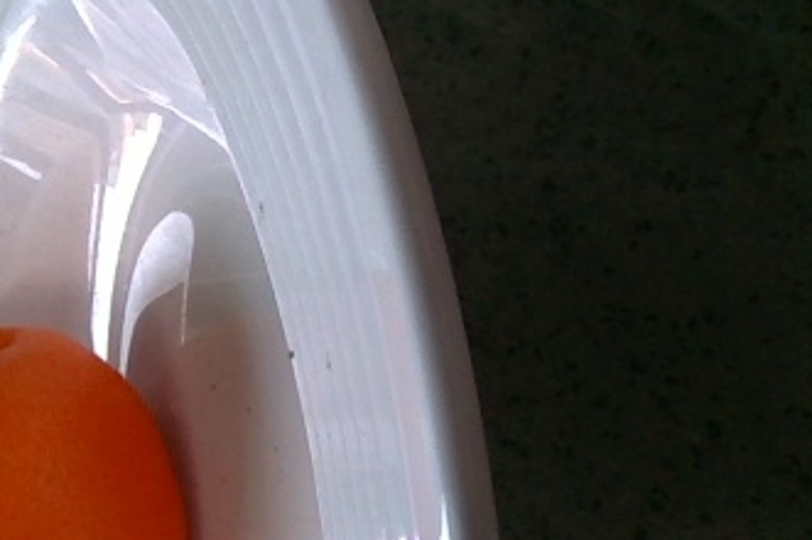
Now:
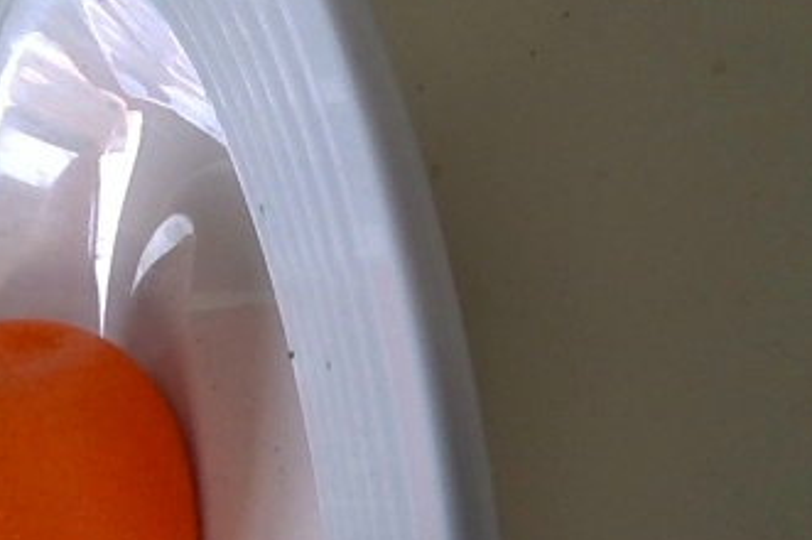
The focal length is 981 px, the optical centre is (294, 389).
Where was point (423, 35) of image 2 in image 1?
out of view
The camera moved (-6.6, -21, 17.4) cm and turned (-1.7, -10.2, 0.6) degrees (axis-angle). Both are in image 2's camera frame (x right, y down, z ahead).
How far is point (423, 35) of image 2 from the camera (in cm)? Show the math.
Match in image 1: out of view, so can't triangulate
Depth by eye ≈ 13.8 cm
